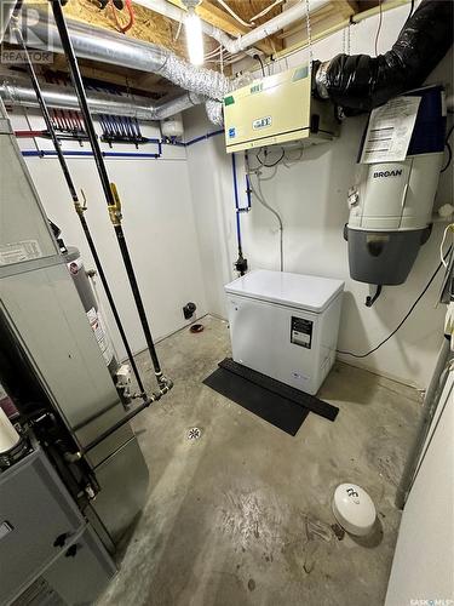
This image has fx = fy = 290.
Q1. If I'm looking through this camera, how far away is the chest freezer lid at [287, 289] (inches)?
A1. 72.9 in.

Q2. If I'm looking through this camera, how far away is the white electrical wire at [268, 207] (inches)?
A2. 83.4 in.

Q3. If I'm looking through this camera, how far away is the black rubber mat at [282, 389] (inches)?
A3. 75.4 in.

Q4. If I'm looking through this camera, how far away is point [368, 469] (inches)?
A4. 57.6 in.

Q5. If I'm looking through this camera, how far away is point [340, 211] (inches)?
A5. 70.9 in.

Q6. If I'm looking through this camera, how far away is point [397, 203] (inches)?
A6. 53.9 in.

